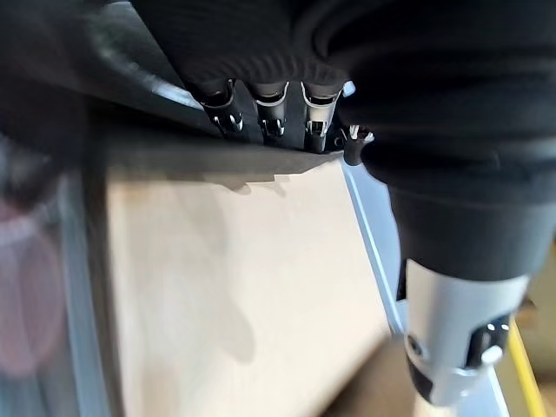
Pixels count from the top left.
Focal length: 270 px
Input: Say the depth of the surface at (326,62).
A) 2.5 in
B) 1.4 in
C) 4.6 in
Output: A
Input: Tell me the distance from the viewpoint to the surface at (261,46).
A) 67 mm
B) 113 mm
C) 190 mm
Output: A
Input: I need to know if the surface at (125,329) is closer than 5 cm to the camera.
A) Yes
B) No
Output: B
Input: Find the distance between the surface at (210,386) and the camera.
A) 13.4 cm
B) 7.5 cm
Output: A
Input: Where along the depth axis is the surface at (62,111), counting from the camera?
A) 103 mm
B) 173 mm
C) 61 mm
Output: A
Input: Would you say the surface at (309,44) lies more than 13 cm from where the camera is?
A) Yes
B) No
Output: B
